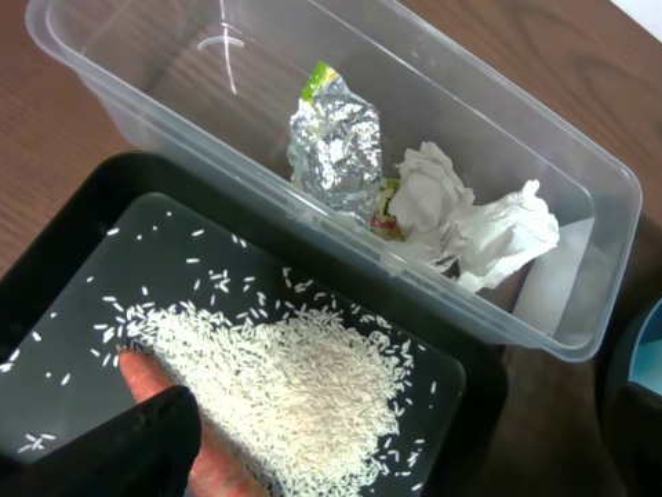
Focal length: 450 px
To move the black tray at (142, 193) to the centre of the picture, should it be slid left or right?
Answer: right
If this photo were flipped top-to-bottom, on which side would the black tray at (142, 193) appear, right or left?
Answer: left
